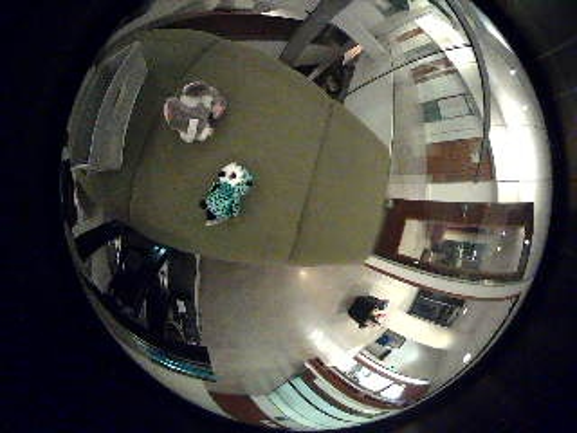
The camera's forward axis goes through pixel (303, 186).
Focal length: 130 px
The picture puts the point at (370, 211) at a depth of 70.5 centimetres.
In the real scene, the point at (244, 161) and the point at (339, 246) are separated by 53.6 centimetres, point to point.
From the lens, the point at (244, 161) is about 37.4 centimetres away.
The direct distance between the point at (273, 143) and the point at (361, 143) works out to 46.9 centimetres.
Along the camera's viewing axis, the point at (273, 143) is 42.0 centimetres out.
